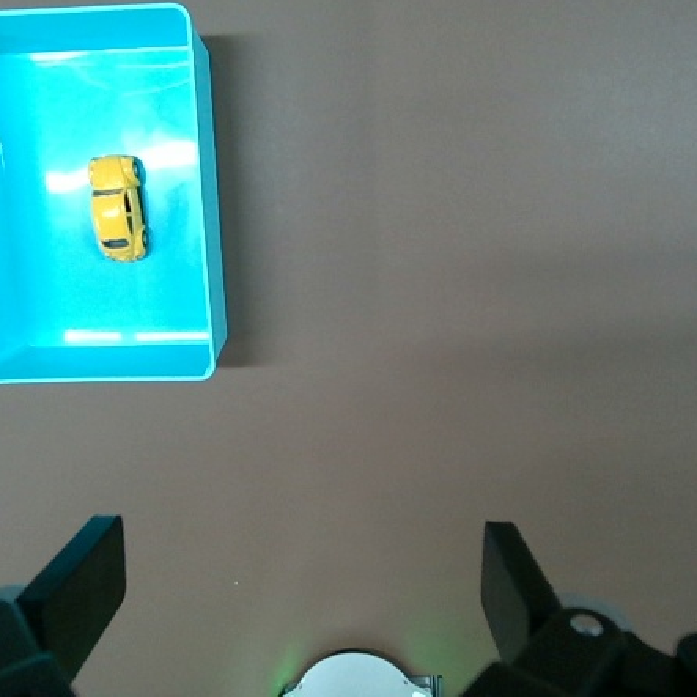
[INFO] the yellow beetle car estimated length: 4 inches
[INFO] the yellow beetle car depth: 23 inches
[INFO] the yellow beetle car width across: 2 inches
